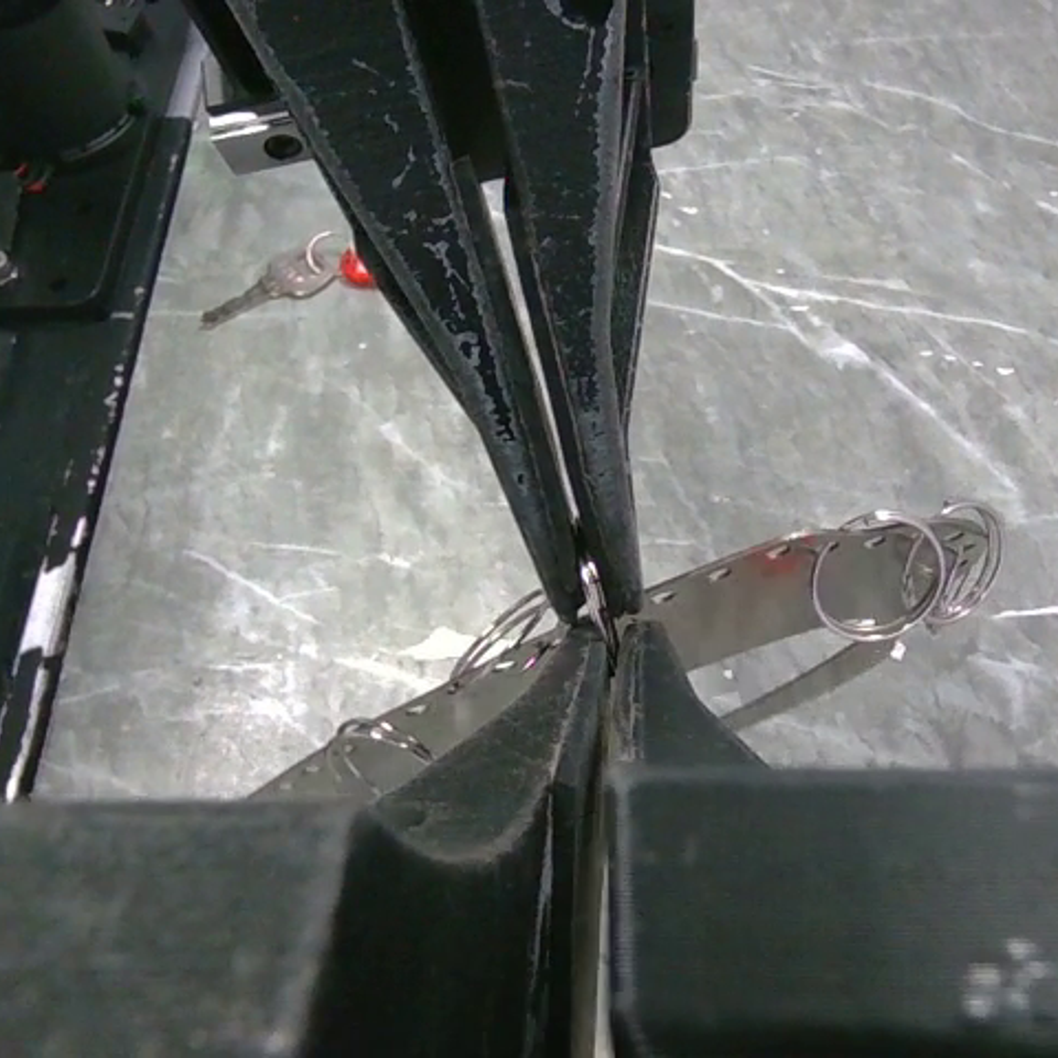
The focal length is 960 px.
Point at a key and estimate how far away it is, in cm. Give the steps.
Location: (294, 276)
Edge pixels: (200, 325), (323, 260)
Size in pixels = √((323 - 200)² + (325 - 260)²) = 139 px
True size ≈ 5.2 cm
Distance = focal length × true size / size in pixels = 960 × 5.2 / 139 = 35.9 cm
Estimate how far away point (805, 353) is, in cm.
36.4
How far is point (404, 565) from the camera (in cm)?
30.9
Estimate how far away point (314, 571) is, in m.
0.306
